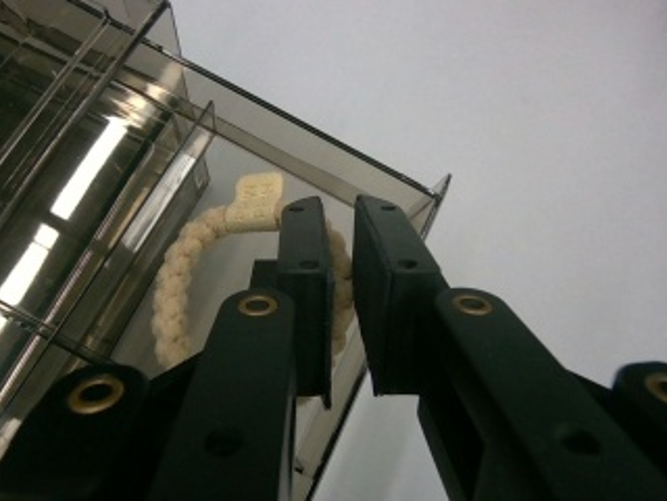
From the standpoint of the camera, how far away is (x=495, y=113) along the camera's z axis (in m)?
0.24

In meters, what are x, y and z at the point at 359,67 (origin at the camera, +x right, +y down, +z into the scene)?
(0.013, -0.096, 0.240)

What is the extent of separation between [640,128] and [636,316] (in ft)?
0.35

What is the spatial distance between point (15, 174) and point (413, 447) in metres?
0.17

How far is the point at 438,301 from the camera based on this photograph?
0.08 metres

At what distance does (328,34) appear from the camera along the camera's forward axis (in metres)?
0.24

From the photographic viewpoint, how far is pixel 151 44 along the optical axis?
0.11 meters

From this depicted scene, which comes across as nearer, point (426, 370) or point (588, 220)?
point (426, 370)

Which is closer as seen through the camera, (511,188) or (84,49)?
(84,49)

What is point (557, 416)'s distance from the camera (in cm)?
5.5

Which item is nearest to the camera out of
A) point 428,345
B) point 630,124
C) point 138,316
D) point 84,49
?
point 428,345

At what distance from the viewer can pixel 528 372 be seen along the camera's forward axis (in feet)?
0.20

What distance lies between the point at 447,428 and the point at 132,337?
14.9 cm

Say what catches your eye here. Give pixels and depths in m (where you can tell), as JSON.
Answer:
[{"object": "cream braided rope", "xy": [178, 282]}, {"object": "box", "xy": [21, 157], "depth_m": 0.090}]

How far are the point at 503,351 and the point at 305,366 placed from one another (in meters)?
0.03

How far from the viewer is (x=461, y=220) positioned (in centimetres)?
22.3

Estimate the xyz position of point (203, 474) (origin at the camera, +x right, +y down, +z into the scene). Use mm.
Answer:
(-14, 24, 47)

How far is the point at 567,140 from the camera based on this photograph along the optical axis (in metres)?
0.25
